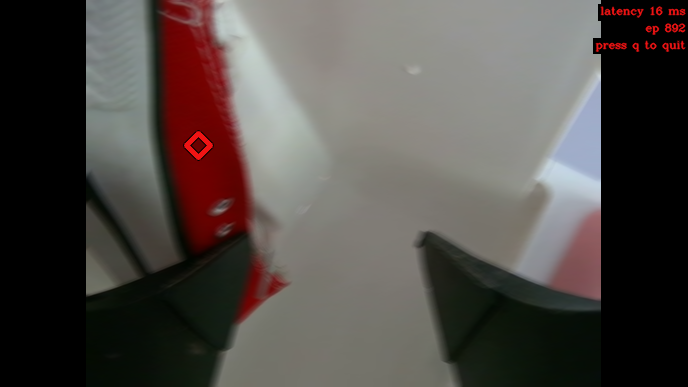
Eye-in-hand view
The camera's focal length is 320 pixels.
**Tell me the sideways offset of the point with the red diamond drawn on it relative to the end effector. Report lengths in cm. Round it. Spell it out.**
Four centimetres to the left.

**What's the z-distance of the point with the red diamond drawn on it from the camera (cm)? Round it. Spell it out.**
Ten centimetres.

